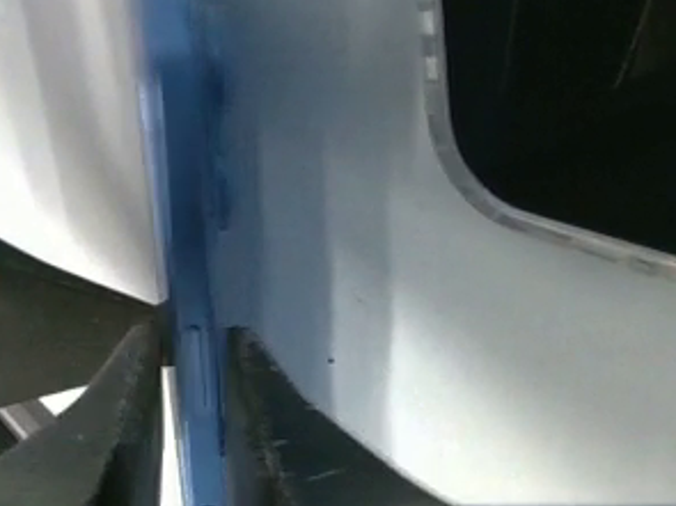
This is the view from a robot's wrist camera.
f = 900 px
distance from camera to the point at (232,207)?
Options: 9 cm | 38 cm | 4 cm | 19 cm
19 cm
The point at (79,250) is how far from the camera?
Options: 26 cm | 63 cm | 41 cm
26 cm
For the point at (464,342) and the point at (402,500), whose distance to the camera is larger?
Options: the point at (402,500) | the point at (464,342)
the point at (464,342)
Tell me: the point at (596,65) or the point at (514,399), which is nearer the camera?
Options: the point at (596,65) | the point at (514,399)
the point at (596,65)
What's the distance from my viewpoint to the point at (459,218)?
Options: 7 cm | 14 cm
14 cm
Straight-line distance, the point at (596,65) to the point at (402,500)?
Options: 19 cm | 10 cm | 3 cm | 5 cm
5 cm
Calculate the distance from the point at (459,218) to the point at (514,399).
Options: 3 cm | 12 cm | 6 cm | 23 cm
3 cm
